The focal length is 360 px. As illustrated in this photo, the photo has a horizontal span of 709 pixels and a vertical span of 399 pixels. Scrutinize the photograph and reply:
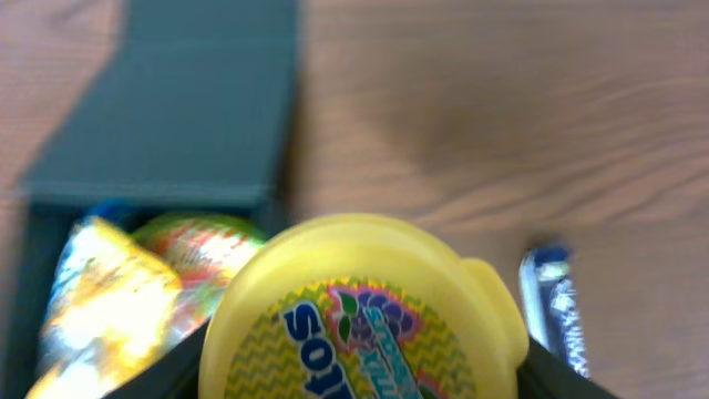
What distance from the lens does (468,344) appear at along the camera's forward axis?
0.060 m

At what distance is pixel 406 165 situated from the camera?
326 mm

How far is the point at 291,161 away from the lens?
337 mm

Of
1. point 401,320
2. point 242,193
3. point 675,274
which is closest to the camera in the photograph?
point 401,320

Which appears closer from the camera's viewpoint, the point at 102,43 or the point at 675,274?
the point at 675,274

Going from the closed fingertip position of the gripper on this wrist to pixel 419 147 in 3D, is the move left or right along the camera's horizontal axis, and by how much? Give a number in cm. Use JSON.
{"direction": "right", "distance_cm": 6.2}

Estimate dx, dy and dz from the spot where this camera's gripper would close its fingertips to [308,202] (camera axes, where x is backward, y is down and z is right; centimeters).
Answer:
(-23.5, -3.1, -3.9)

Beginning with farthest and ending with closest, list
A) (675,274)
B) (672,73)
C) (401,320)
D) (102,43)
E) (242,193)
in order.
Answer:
(102,43) → (672,73) → (675,274) → (242,193) → (401,320)

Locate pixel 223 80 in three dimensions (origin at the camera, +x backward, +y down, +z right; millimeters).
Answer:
(-330, -108, -118)

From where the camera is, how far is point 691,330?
28.4 cm

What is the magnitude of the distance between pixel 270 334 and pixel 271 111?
0.873ft

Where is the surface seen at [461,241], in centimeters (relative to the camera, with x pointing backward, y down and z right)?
(-31.2, 3.7, 9.6)

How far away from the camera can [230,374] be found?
61 millimetres

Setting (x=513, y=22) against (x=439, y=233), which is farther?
(x=513, y=22)

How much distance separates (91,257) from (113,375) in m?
0.086

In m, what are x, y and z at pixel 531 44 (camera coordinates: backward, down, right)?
(-0.332, -0.142, 0.168)

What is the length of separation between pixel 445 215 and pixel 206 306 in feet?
0.684

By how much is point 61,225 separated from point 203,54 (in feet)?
0.653

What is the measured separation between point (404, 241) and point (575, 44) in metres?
0.361

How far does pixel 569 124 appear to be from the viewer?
0.317 metres

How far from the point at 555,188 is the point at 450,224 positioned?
96 mm

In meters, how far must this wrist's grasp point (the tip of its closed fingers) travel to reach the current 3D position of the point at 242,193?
0.181

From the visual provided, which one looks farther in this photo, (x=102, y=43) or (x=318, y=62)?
(x=102, y=43)

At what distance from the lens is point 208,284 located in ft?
0.901

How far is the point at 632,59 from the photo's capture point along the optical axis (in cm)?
32.1

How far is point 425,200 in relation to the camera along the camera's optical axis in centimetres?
32.0

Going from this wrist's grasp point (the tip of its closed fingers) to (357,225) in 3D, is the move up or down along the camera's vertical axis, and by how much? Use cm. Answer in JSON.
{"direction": "up", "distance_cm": 3.0}
